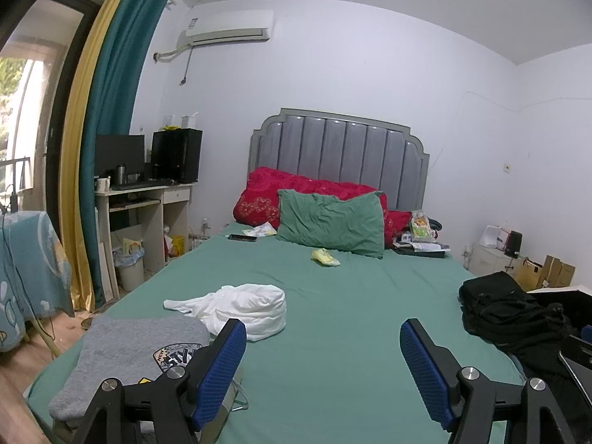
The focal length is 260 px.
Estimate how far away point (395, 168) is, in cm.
192.6
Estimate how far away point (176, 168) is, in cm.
164.2
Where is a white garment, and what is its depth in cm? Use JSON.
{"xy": [260, 306], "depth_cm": 58.8}
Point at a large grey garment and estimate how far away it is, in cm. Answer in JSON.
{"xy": [132, 351], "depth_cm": 30.1}
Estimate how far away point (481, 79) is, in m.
1.706
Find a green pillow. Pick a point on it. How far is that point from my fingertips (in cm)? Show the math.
Where the fingertips would meet: at (323, 320), depth ~ 13.1 cm
Green pillow: at (318, 220), depth ~ 142.1 cm
Ahead = object depth - fingertip depth = 142.1 - 13.1 = 129.0 cm
Right of the fingertips ~ -3.1 cm
Down from the fingertips ~ -21.8 cm
Straight-line distance = sqrt(ahead**2 + right**2 + down**2) = sqrt(129.0**2 + (-3.1)**2 + (-21.8)**2) = 130.9 cm
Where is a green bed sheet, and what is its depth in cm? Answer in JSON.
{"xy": [336, 437], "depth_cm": 34.5}
